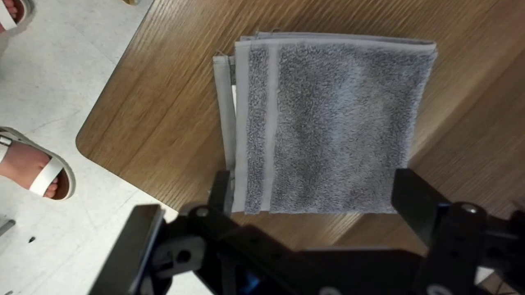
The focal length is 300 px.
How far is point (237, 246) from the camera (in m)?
0.088
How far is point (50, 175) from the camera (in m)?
0.742
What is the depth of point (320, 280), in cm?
7.2
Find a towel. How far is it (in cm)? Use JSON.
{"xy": [330, 86], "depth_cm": 26.4}
